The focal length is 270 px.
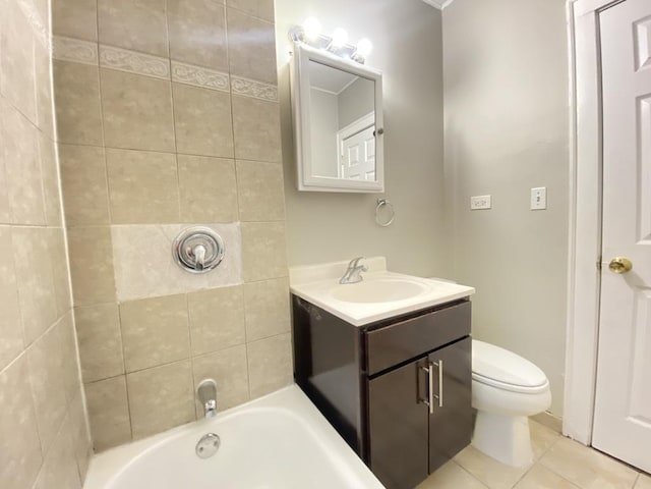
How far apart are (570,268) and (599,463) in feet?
2.83

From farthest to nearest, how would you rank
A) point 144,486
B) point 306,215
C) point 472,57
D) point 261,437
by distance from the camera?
point 472,57, point 306,215, point 261,437, point 144,486

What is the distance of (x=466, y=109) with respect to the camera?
65.8 inches

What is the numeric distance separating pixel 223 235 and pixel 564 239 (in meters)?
1.58

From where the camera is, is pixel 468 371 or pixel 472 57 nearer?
pixel 468 371

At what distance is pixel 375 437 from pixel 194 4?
1.63 m

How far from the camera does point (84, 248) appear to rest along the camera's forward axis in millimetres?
830

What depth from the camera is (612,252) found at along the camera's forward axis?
1147 mm

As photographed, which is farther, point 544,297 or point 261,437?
point 544,297

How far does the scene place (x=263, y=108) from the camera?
109cm

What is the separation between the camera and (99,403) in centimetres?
87

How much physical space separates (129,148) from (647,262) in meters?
1.98

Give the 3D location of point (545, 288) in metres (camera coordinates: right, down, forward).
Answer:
(1.14, 0.23, 1.38)

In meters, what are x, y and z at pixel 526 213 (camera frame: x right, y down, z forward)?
(1.07, -0.17, 1.43)

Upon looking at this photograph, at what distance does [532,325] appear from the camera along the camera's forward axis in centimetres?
145

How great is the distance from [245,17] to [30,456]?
1.41 meters

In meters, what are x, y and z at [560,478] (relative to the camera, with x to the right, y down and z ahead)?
(1.00, 0.99, 1.13)

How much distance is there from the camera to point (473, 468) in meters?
1.20

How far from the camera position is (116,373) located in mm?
884

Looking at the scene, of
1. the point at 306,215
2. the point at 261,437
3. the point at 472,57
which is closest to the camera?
the point at 261,437

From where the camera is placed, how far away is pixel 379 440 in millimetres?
903

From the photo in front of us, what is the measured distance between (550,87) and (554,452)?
1.74 meters

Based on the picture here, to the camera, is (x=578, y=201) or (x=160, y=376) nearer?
(x=160, y=376)
